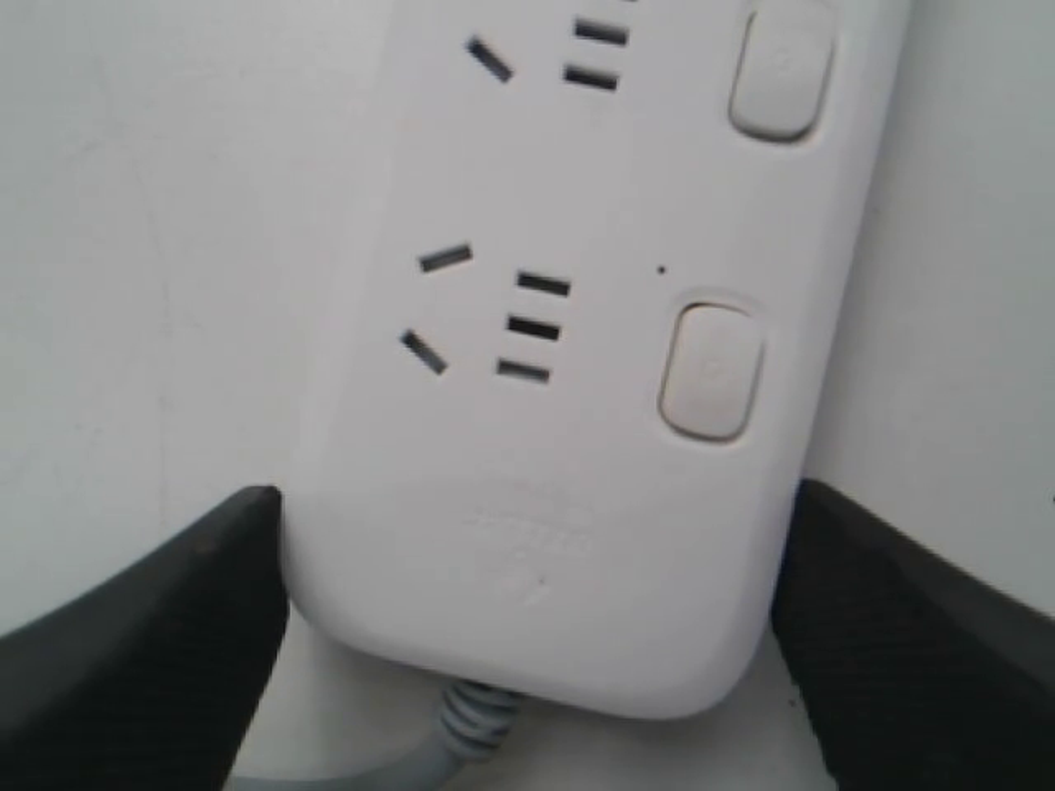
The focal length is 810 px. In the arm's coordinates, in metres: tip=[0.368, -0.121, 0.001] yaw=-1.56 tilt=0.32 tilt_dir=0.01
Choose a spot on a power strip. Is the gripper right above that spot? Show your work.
Power strip: at (544, 496)
Where the gripper would land: (535, 575)
Offset right in the picture ≈ 0.001 m
Offset up in the picture ≈ 0.014 m
Picture right, in the arm's axes = (cos(yaw), sin(yaw)) = (cos(-1.56), sin(-1.56)) = (0.011, -1.000)
Picture up, in the arm's axes = (-sin(yaw), cos(yaw)) = (1.000, 0.011)
Move = offset right × picture right + offset up × picture up = 0.001 × (0.011, -1.000) + 0.014 × (1.000, 0.011) = (0.014, -0.001) m
New position = tip + move = (0.368, -0.121) + (0.014, -0.001) = (0.382, -0.122) m
Length of the move = √(0.014² + (-0.001)²) = 0.014 m
Lined up (within 0.02 m)? 0.014 < 0.02, so yes
